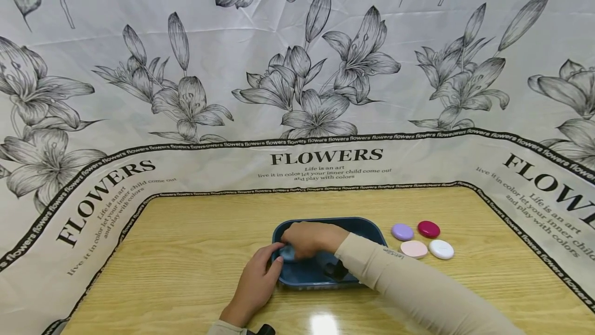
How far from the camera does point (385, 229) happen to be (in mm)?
582

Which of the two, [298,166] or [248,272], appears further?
[298,166]

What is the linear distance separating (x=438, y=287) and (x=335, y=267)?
0.529ft

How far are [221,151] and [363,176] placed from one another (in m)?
0.410

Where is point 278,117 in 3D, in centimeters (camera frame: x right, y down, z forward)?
(-2.4, -12.7, 51.8)

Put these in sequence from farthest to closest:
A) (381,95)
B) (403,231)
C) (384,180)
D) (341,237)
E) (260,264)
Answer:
(384,180) → (403,231) → (381,95) → (260,264) → (341,237)

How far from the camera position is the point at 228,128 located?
0.531 m

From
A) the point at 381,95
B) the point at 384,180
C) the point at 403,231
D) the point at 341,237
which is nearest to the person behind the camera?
the point at 341,237

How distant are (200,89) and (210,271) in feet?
1.473

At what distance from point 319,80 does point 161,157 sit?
18.22 inches

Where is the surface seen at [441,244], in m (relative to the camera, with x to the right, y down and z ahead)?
(0.355, 0.199, 0.521)

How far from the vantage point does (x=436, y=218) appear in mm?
599

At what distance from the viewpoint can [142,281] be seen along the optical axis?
502 mm

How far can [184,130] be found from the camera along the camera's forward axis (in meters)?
0.540

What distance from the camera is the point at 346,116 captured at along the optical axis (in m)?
0.524

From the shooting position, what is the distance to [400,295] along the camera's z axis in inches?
12.34

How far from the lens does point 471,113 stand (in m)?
0.537

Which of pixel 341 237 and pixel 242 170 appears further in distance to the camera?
pixel 242 170

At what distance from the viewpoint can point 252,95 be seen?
1.564ft

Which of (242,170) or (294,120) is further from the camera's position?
(242,170)

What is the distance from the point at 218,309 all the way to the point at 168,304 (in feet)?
0.358

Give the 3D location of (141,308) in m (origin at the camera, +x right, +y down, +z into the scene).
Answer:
(-0.297, 0.316, 0.454)

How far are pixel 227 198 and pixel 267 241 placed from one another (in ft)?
0.694
